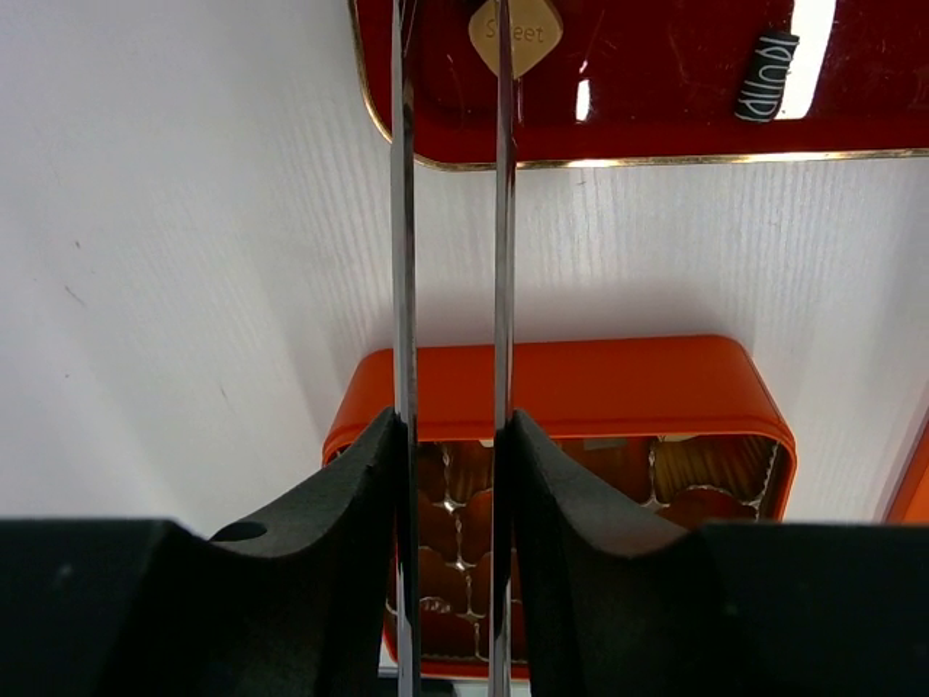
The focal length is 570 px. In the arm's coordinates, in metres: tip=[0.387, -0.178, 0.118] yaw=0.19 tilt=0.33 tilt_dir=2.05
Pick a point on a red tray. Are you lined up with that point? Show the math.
Red tray: at (662, 64)
Where the gripper would land: (480, 264)
Error right in the picture ≈ 0.058 m
Error up in the picture ≈ 0.076 m
Picture right, in the arm's axes = (cos(yaw), sin(yaw)) = (cos(0.19), sin(0.19)) = (0.982, 0.189)
Picture up, in the arm's axes = (-sin(yaw), cos(yaw)) = (-0.189, 0.982)
Move = error right × picture right + error up × picture up = 0.058 × (0.982, 0.189) + 0.076 × (-0.189, 0.982) = (0.043, 0.086) m
Target = tip + move = (0.387, -0.178) + (0.043, 0.086) = (0.430, -0.092) m
Distance to move = √(0.043² + 0.086²) = 0.096 m
Lined up (within 0.02 m)? 0.096 ≥ 0.02, so no
